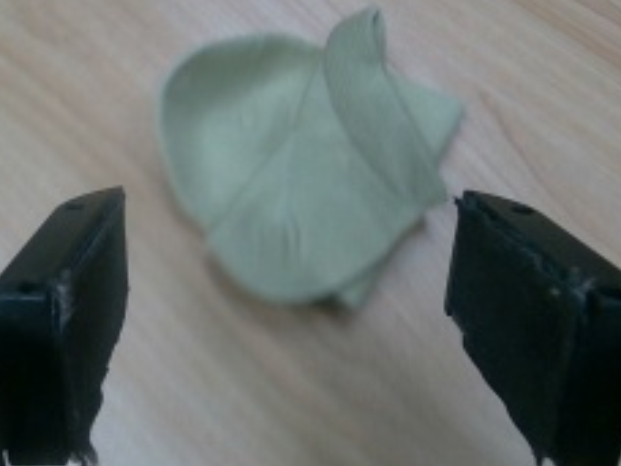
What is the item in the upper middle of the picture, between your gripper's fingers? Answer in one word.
Cloth

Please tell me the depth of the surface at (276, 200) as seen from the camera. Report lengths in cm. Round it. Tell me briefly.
Roughly 19 cm from the viewpoint.

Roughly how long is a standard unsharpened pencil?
About 19 centimetres

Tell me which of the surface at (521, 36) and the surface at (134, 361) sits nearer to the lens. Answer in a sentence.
That's the surface at (134, 361).

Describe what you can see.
A folded, pale green piece of fabric lies on a light wood-grain surface, with my two black gripper fingers at the left and right edges.

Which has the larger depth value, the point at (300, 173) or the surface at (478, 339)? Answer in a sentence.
The point at (300, 173), it's more distant.

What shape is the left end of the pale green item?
Its left end is rounded.

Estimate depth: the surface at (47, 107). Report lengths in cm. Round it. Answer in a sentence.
It's about 20 cm away.

